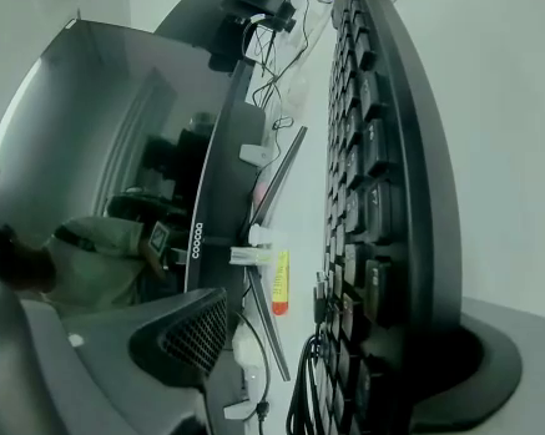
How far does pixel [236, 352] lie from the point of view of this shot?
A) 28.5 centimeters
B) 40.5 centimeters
A

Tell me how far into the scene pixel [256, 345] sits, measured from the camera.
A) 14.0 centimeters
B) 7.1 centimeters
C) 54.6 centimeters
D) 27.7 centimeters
D

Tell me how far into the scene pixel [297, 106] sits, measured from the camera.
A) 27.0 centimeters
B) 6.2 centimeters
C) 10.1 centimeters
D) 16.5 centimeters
A

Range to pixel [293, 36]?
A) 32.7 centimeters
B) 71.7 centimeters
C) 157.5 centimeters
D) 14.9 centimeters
A

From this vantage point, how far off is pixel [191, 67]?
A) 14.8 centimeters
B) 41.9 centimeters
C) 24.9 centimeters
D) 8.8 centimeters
C

